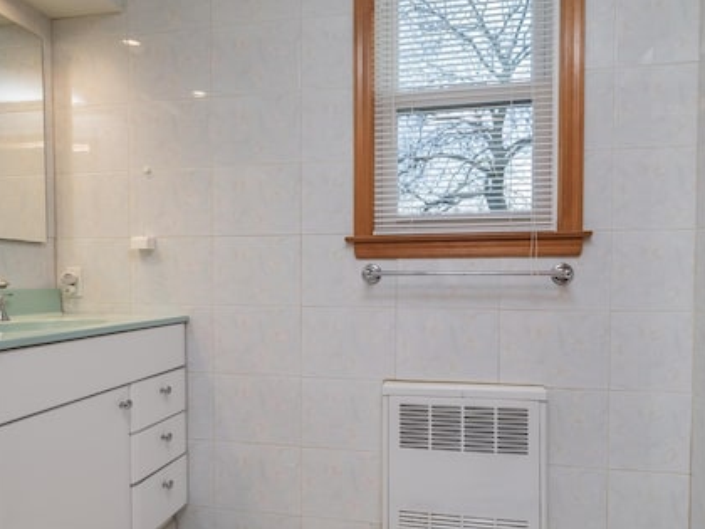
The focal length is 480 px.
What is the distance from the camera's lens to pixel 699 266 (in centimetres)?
150

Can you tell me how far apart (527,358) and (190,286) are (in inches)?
51.4

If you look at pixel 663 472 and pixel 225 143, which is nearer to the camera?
pixel 663 472

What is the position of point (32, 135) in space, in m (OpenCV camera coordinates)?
(-1.25, -0.50, 1.95)

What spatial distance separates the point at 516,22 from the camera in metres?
1.68

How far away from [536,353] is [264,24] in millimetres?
1572

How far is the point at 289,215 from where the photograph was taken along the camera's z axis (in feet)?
5.97

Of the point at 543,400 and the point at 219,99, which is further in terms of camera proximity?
the point at 219,99

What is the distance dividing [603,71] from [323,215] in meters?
1.07

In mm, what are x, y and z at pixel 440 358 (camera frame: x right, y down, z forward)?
(319, 341, 1677)

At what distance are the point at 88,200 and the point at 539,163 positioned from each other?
5.80 feet

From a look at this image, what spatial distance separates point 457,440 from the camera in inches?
62.3

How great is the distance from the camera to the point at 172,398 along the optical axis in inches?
69.3

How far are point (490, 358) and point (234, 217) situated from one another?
43.3 inches

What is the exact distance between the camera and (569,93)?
5.27ft

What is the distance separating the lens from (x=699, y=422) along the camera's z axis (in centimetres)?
146

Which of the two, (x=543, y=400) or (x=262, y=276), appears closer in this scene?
(x=543, y=400)

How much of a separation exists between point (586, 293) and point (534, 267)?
19cm

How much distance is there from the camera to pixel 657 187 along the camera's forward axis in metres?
1.56

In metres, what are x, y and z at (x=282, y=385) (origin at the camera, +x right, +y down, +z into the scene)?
(-0.26, 0.47, 1.81)

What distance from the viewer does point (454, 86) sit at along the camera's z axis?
1727 millimetres
